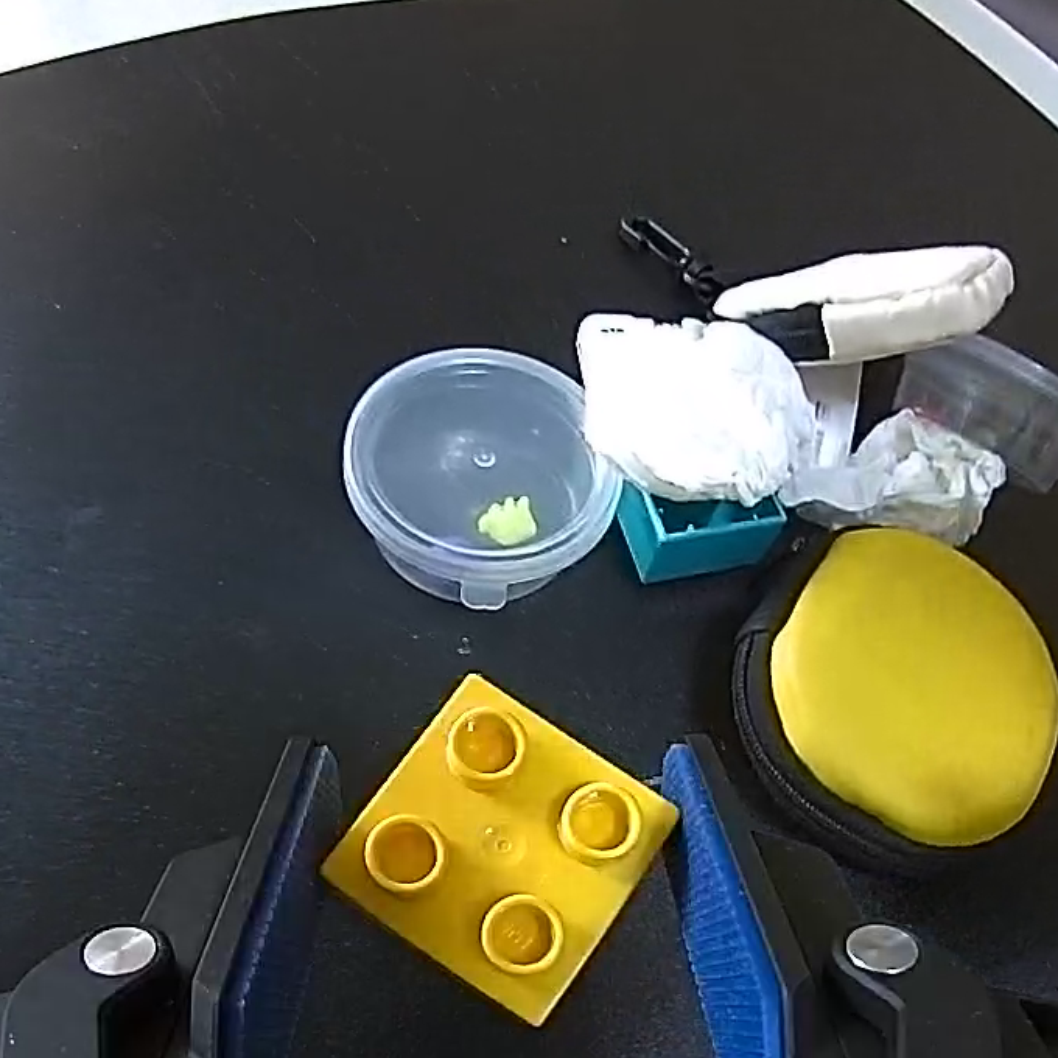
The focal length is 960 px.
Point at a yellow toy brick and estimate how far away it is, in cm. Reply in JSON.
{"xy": [501, 867], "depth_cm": 10.4}
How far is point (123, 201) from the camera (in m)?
0.28
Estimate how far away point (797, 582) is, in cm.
19.6
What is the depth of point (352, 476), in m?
0.20
